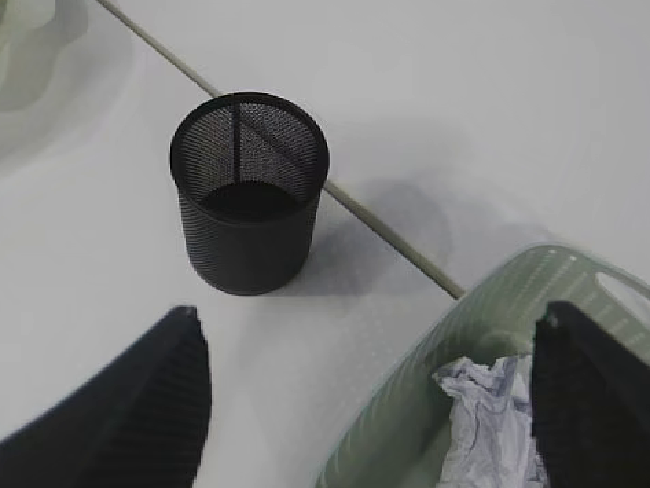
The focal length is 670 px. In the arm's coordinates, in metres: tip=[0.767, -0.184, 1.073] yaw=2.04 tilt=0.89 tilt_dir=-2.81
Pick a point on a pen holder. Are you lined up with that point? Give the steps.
Pen holder: at (250, 194)
Going straight down, the gripper lands at: (271, 450)
Gap right in the picture ~ -0.022 m
Gap up in the picture ~ 0.156 m
Picture right, in the arm's axes = (cos(yaw), sin(yaw)) = (cos(2.04), sin(2.04)) = (-0.452, 0.892)
Picture up, in the arm's axes = (-sin(yaw), cos(yaw)) = (-0.892, -0.452)
Move = gap right * picture right + gap up * picture up = -0.022 * (-0.452, 0.892) + 0.156 * (-0.892, -0.452) = (-0.129, -0.090) m
Target = tip + move = (0.767, -0.184) + (-0.129, -0.090) = (0.638, -0.274) m
Length of the move = sqrt((-0.129)**2 + (-0.090)**2) = 0.157 m
Lined up (within 0.02 m)? 0.157 >= 0.02, so no
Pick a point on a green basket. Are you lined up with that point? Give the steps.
Green basket: at (400, 429)
Going straight down, the gripper lands at: (271, 450)
Gap right in the picture ~ 0.067 m
Gap up in the picture ~ 0.009 m
Picture right, in the arm's axes = (cos(yaw), sin(yaw)) = (cos(2.04), sin(2.04)) = (-0.452, 0.892)
Picture up, in the arm's axes = (-sin(yaw), cos(yaw)) = (-0.892, -0.452)
Move = gap right * picture right + gap up * picture up = 0.067 * (-0.452, 0.892) + 0.009 * (-0.892, -0.452) = (-0.038, 0.056) m
Target = tip + move = (0.767, -0.184) + (-0.038, 0.056) = (0.729, -0.128) m
Length of the move = sqrt((-0.038)**2 + 0.056**2) = 0.068 m
Lined up (within 0.02 m)? 0.068 >= 0.02, so no
